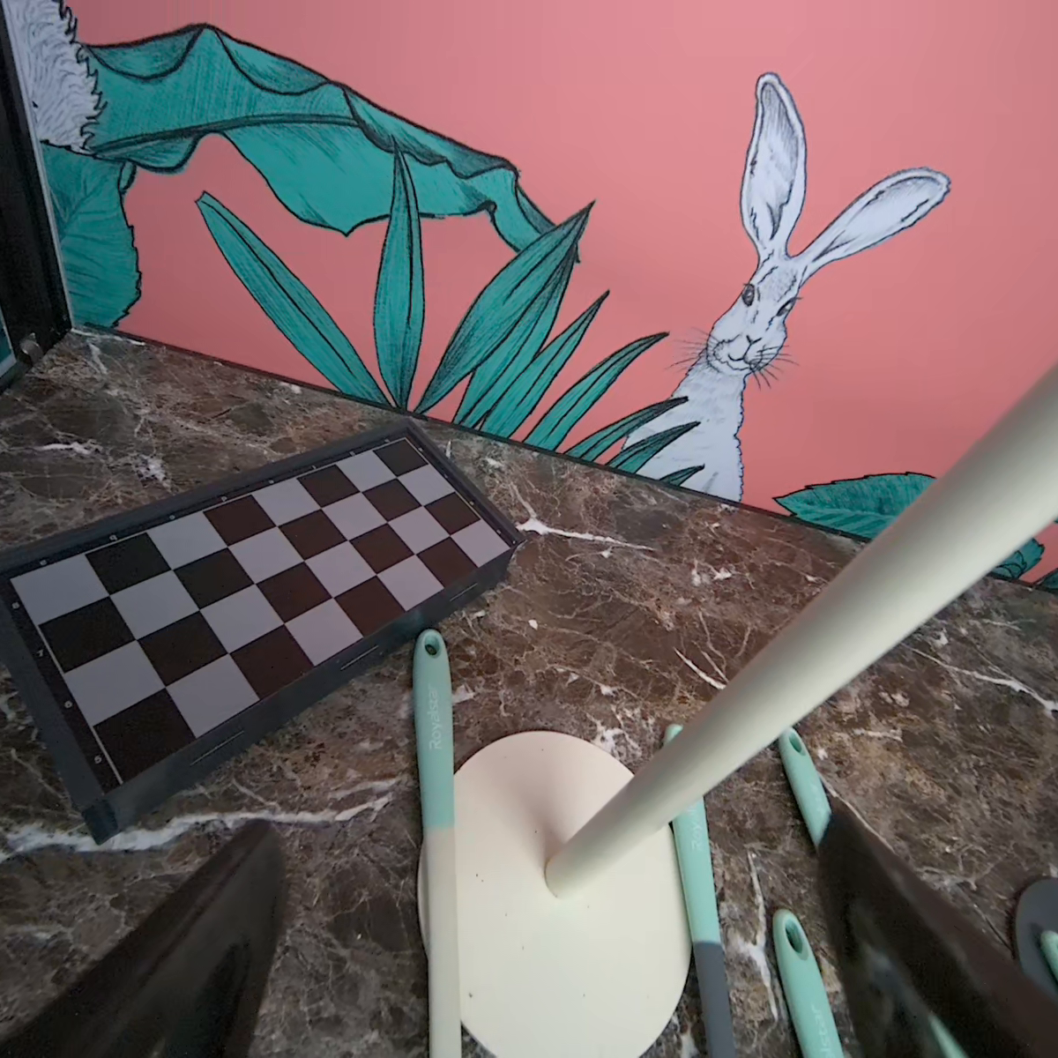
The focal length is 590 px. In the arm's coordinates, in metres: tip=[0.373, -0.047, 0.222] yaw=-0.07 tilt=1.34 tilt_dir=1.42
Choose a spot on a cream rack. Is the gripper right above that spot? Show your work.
Cream rack: pixel (539, 915)
Going straight down, the gripper lands: below the picture
Error right in the picture ~ 0.066 m
Error up in the picture ~ 0.053 m
Picture right, in the arm's axes = (cos(yaw), sin(yaw)) = (cos(-0.07), sin(-0.07)) = (0.998, -0.070)
Picture up, in the arm's axes = (-sin(yaw), cos(yaw)) = (0.070, 0.998)
Move = error right * picture right + error up * picture up = 0.066 * (0.998, -0.070) + 0.053 * (0.070, 0.998) = (0.070, 0.048) m
New position = tip + move = (0.373, -0.047) + (0.070, 0.048) = (0.443, 0.001) m
Distance to move = sqrt(0.070**2 + 0.048**2) = 0.085 m
Lined up (within 0.02 m)? 0.085 >= 0.02, so no
